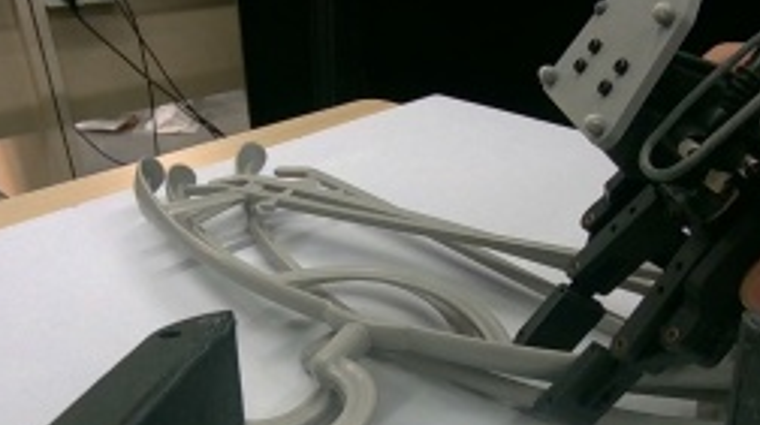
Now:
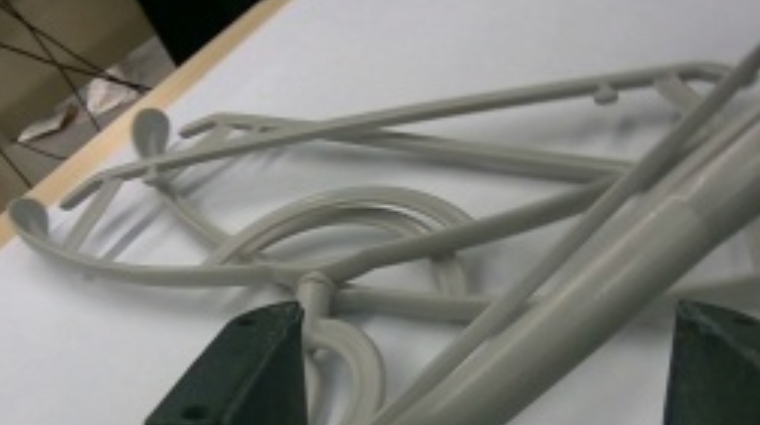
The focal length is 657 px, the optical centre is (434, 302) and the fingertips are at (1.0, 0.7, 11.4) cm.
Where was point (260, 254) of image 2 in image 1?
[319, 286]
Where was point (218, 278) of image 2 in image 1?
[285, 298]
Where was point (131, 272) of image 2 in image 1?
[222, 264]
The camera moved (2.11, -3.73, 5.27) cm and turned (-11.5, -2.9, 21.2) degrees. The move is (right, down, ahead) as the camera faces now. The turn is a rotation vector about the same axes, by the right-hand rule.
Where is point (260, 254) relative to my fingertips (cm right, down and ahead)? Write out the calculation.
Match in image 1: (319, 286)
Lens distortion: small
Without the rotation = (319, 286) rotated by (11.5, 2.9, -21.2) degrees = (328, 193)
Disparity in x = 328 - 260 = 68 px
Pixels from centre = 328 - 434 = -106 px
Depth = (focal length * move right - pixels from centre * move ahead) / disparity = (657 * 2.11 - (-106) * 5.27) / 68 = (1386.27 - (-558.62)) / 68 = 1944.89 / 68 = 28.6 cm
Right of the camera = (x - centre x) * depth / focal length = (260 - 434) * 28.6 / 657 = -7.6 cm
Down from the camera = (y - centre y) * depth / focal length = (254 - 302) * 28.6 / 657 = -2.1 cm
From the fingertips = (right, down, depth) - fingertips = (-7.6, -2.1, 28.6) - (1.0, 0.7, 11.4) = (-8.6, -2.8, 17.2) cm
Between the fingers? no
